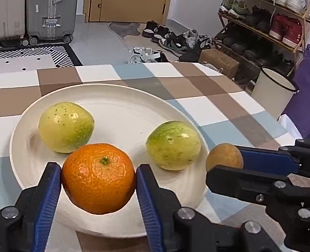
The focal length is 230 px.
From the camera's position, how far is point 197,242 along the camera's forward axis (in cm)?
7.1

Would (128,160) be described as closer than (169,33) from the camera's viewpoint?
Yes

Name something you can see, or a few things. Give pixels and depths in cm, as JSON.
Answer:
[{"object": "orange", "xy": [99, 177], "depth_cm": 10.9}]

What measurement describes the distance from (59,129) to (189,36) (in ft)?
6.074

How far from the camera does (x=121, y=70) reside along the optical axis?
0.382m

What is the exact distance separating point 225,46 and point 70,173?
5.407 feet

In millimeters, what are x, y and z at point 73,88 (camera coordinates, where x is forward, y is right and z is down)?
(262, -98, -45)

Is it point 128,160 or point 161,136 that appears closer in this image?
point 128,160

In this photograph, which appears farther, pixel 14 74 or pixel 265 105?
pixel 265 105

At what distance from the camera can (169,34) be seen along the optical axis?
6.032 feet

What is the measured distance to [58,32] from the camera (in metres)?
1.348

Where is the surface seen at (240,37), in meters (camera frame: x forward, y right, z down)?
(1.526, 0.665, -0.619)

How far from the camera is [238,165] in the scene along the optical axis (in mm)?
150

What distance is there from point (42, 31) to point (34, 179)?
144.0cm

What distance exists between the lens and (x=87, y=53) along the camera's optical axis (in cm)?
139.7

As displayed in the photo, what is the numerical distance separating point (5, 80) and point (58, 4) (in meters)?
1.244

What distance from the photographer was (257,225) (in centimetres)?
7.8

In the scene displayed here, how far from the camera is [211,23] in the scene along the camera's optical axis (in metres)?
1.901
